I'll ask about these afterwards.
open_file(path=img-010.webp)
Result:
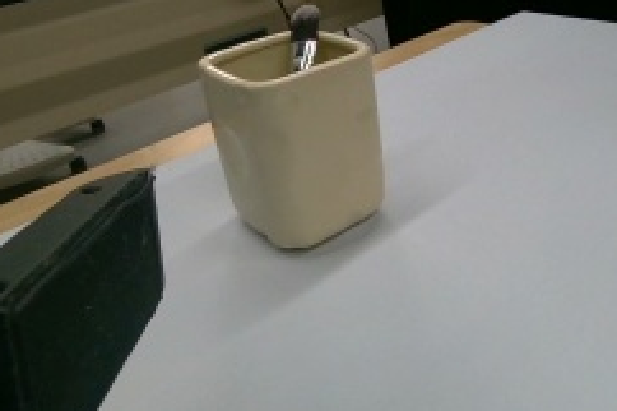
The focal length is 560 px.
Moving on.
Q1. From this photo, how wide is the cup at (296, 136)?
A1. 0.095 metres

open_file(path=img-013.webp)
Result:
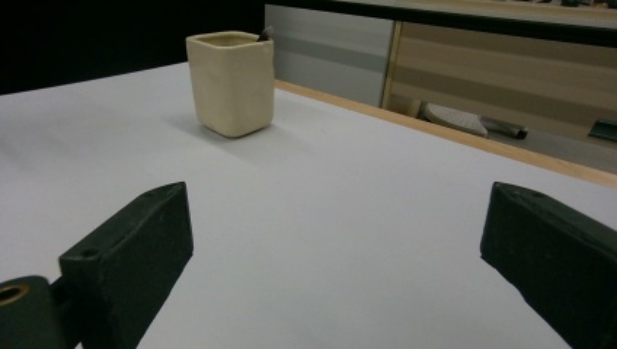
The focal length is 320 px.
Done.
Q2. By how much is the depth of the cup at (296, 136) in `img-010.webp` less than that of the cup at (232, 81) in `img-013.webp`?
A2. 0.054 metres

